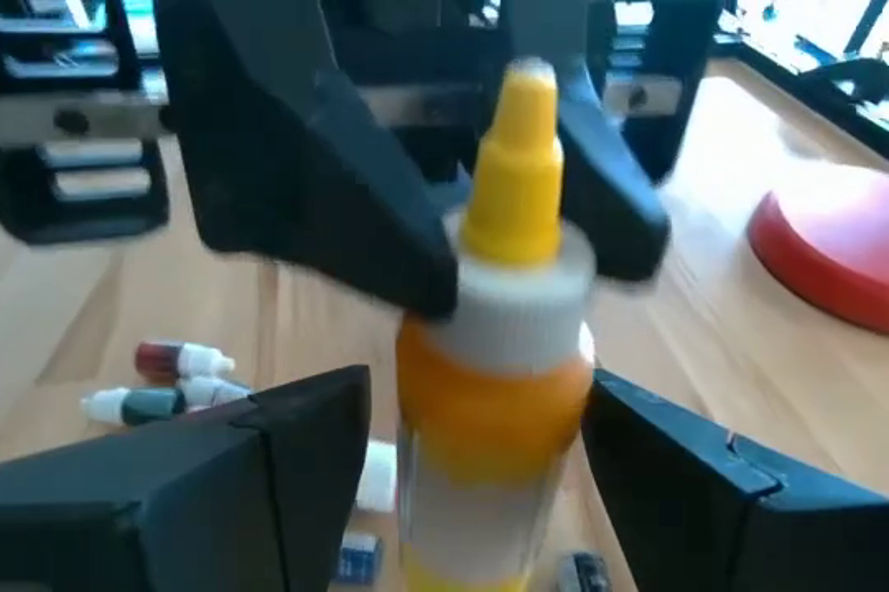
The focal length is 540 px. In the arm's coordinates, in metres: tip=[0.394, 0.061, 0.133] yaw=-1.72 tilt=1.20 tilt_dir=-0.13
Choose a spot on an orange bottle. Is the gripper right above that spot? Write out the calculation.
Orange bottle: pixel (493, 367)
Where the gripper would land: (482, 387)
Offset right in the image ~ 0.000 m
Offset up in the image ~ -0.017 m, ignoring height (the point only appears above the landing spot because of the viewpoint)
Image right, in the arm's axes = (cos(yaw), sin(yaw)) = (cos(-1.72), sin(-1.72)) = (-0.149, -0.989)
Image up, in the arm's axes = (-sin(yaw), cos(yaw)) = (0.989, -0.149)
Move = offset right * image right + offset up * image up = 0.000 * (-0.149, -0.989) + (-0.017) * (0.989, -0.149) = (-0.017, 0.003) m
Target = tip + move = (0.394, 0.061) + (-0.017, 0.003) = (0.377, 0.064) m
Distance to move = sqrt((-0.017)**2 + 0.003**2) = 0.017 m
Lined up (within 0.02 m)? 0.017 < 0.02, so yes
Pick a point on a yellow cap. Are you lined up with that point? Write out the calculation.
Yellow cap: pixel (511, 229)
Where the gripper would land: (482, 387)
Offset right in the image ~ 0.002 m
Offset up in the image ~ -0.010 m, ignoring height (the point only appears above the landing spot because of the viewpoint)
Image right, in the arm's axes = (cos(yaw), sin(yaw)) = (cos(-1.72), sin(-1.72)) = (-0.149, -0.989)
Image up, in the arm's axes = (-sin(yaw), cos(yaw)) = (0.989, -0.149)
Move = offset right * image right + offset up * image up = 0.002 * (-0.149, -0.989) + (-0.010) * (0.989, -0.149) = (-0.010, 0.000) m
Target = tip + move = (0.394, 0.061) + (-0.010, 0.000) = (0.384, 0.061) m
Distance to move = sqrt((-0.010)**2 + 0.000**2) = 0.010 m
Lined up (within 0.02 m)? 0.010 < 0.02, so yes
